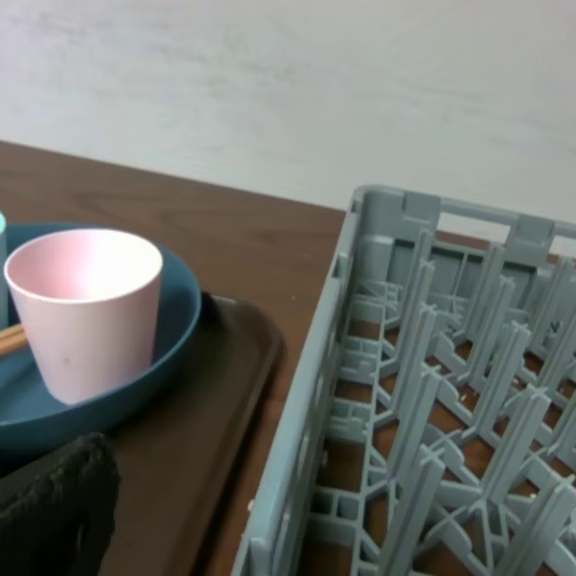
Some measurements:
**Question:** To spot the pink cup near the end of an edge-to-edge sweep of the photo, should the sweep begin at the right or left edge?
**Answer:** Right.

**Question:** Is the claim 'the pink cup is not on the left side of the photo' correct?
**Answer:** No.

